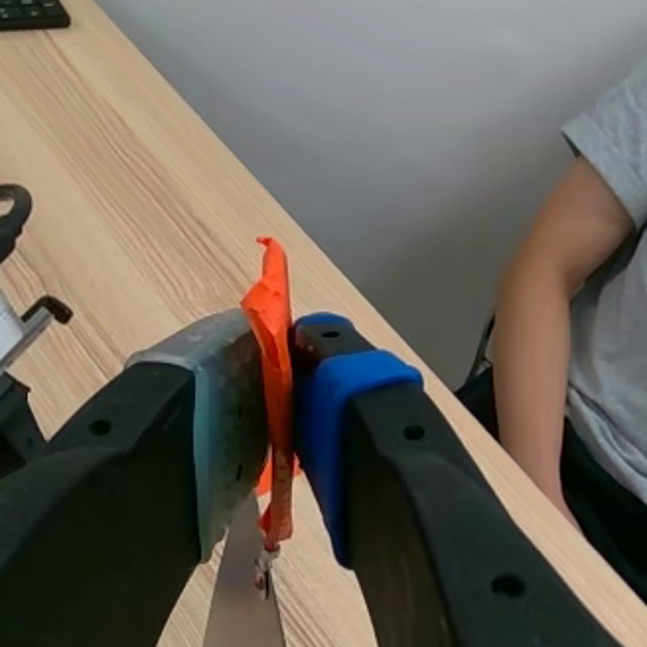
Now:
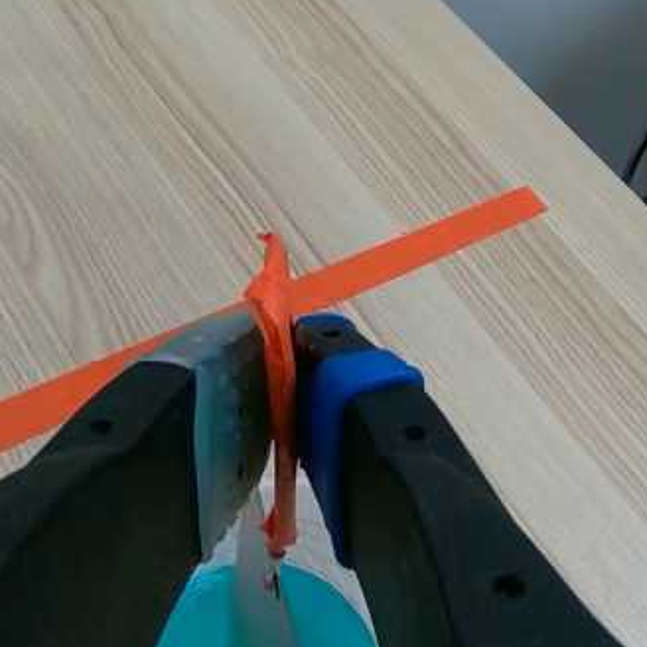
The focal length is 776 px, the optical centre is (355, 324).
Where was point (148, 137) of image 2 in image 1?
[67, 374]
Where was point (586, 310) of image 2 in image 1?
hidden
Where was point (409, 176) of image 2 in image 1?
hidden
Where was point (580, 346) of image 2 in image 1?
hidden
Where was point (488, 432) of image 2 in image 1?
[333, 617]
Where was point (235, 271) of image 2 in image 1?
hidden
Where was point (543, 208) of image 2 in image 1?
hidden
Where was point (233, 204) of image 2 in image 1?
hidden
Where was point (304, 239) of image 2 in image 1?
hidden
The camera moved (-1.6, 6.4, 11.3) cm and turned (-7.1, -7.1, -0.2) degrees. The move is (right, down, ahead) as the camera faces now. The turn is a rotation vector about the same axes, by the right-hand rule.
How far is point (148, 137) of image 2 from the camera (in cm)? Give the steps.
In image 1: (67, 374)
Lens distortion: small
Without the rotation = (67, 374) rotated by (7.1, 7.1, 0.2) degrees = (172, 277)
Disparity in y = 277 - 137 = 140 px
Pixels from centre = 277 - 324 = -47 px
Depth = (focal length · move down - pixels from centre · move ahead) / disparity = (776 · 6.4 - (-47) · 11.3) / 140 = (4966.4 - (-531.1)) / 140 = 5497.5 / 140 = 39.3 cm
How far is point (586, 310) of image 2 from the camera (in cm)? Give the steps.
In image 1: hidden, so can't triangulate
Depth by eye ≈ 39.0 cm
